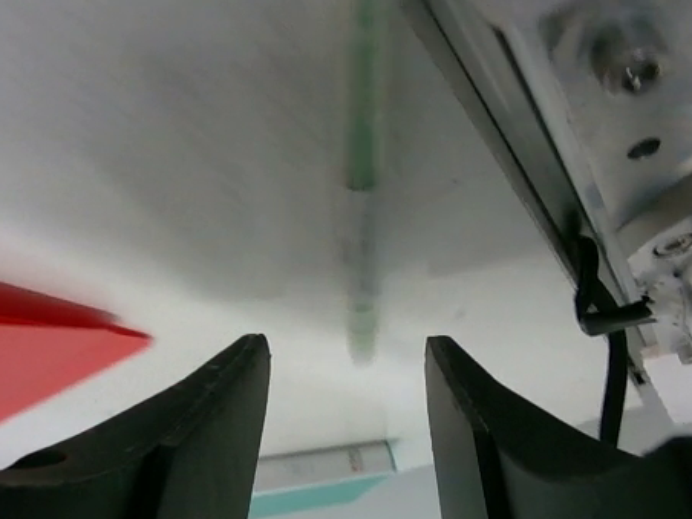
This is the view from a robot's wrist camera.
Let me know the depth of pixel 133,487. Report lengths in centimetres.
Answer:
6.6 cm
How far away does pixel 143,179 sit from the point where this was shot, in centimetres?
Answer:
11.4 cm
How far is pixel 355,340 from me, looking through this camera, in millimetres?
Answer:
198 mm
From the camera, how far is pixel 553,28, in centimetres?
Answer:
8.4 cm
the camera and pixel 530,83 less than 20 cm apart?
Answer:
Yes
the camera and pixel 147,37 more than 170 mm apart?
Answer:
No
